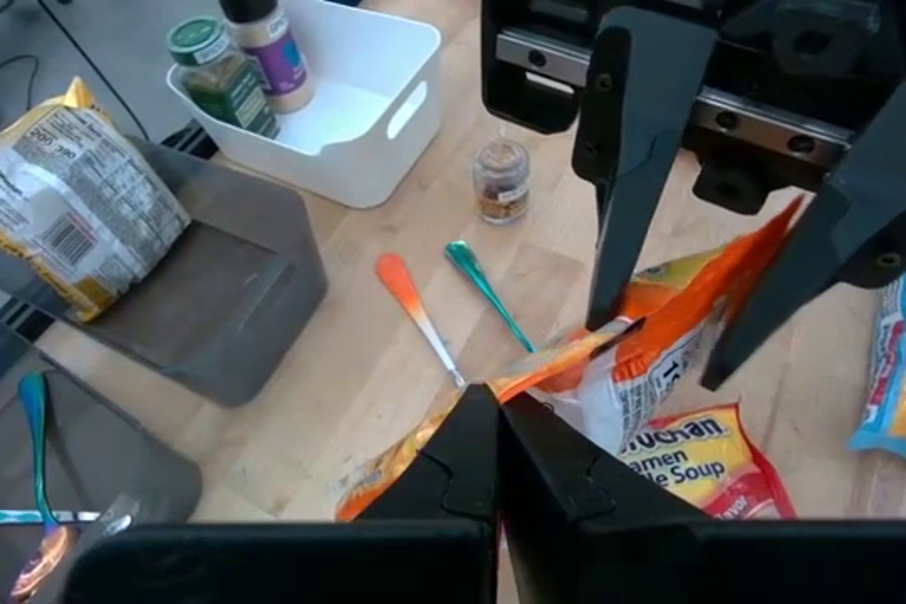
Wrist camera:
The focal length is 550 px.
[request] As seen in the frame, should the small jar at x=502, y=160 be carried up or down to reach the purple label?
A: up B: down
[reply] A
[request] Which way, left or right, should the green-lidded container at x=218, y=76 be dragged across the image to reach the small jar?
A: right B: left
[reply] A
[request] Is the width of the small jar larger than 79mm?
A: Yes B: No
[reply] B
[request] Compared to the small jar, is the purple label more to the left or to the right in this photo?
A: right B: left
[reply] B
